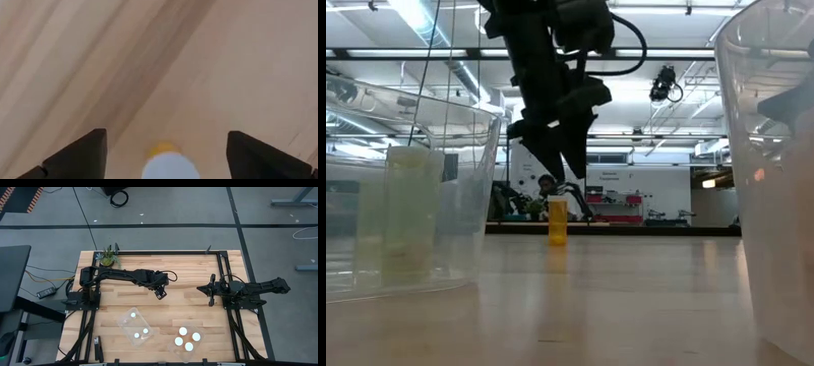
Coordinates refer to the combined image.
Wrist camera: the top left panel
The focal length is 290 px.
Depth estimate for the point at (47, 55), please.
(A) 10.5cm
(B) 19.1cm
(B)
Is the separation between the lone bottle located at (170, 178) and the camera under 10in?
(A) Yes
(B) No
(A)
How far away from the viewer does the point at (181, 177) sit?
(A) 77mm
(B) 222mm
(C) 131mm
(C)
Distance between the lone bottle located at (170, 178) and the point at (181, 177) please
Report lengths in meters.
0.005m.
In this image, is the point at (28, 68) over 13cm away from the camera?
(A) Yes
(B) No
(A)
